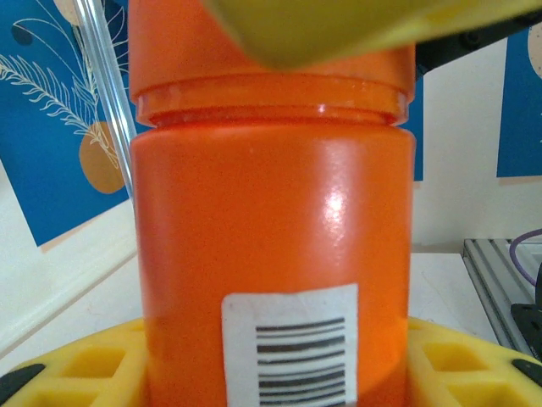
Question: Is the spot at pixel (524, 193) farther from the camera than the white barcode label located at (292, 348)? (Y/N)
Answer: Y

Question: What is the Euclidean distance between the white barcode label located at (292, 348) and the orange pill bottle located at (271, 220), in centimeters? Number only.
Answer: 2.1

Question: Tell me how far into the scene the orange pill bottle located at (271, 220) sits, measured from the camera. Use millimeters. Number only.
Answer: 50

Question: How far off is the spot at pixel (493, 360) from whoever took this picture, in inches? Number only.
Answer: 2.4

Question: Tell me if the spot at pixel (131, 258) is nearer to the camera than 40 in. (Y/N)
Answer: Y

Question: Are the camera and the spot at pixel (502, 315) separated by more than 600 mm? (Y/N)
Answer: N

